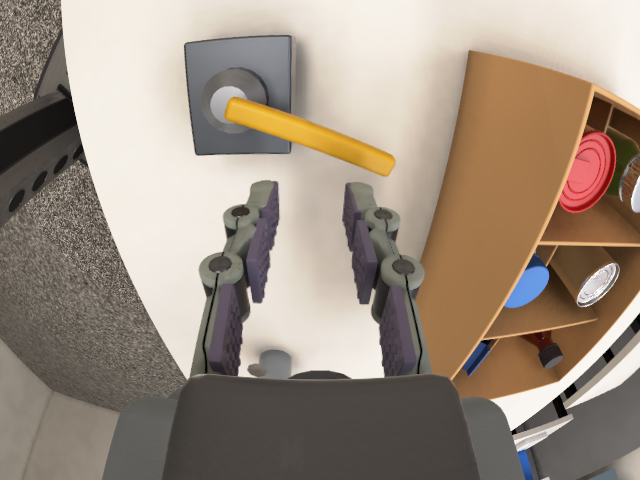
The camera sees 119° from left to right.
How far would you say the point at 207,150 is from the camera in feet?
0.561

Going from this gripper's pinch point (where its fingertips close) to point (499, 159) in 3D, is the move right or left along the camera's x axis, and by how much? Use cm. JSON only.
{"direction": "right", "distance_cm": 10.8}

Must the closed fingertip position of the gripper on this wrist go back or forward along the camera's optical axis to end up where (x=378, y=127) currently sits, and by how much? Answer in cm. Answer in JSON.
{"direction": "forward", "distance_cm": 7.0}

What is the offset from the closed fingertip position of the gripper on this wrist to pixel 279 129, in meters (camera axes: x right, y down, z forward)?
(-0.015, -0.044, -0.001)

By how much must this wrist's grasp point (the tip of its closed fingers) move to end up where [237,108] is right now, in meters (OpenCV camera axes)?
(-0.035, -0.053, -0.008)

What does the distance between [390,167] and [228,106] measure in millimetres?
86

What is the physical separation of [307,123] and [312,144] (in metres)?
0.011

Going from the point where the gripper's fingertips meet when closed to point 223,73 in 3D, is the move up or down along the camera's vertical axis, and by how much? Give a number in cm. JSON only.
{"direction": "up", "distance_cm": 7.5}

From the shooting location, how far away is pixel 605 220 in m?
0.175

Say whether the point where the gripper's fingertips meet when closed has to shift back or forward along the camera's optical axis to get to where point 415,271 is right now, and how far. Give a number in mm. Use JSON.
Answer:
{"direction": "back", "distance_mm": 44}

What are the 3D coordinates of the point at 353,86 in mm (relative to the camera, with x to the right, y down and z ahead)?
(23, -105, 191)

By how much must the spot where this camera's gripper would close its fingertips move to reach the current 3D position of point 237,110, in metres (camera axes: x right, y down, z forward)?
(-0.035, -0.052, -0.007)

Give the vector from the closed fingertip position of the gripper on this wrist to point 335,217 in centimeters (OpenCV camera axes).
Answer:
(1.7, -1.0, 11.7)

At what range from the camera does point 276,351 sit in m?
0.372

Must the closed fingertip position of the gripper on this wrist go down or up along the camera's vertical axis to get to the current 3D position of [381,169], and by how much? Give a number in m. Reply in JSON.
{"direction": "up", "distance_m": 0.027}

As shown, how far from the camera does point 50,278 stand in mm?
1395

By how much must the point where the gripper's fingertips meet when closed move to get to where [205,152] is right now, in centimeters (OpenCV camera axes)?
(-6.5, -4.4, 3.2)

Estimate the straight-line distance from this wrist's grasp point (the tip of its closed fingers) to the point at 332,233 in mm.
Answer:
128

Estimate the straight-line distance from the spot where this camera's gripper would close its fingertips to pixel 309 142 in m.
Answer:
0.039
